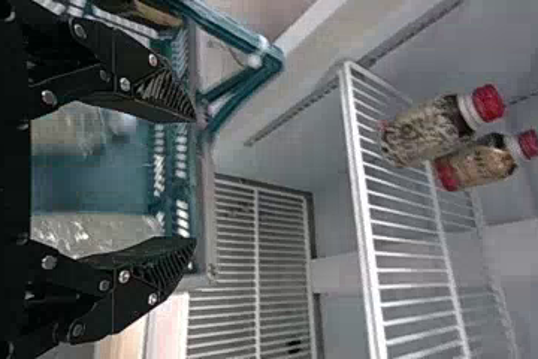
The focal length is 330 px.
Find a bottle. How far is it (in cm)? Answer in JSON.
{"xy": [475, 166], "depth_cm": 43.3}
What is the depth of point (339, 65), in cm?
42.0
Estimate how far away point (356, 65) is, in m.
0.414
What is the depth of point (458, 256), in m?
0.573
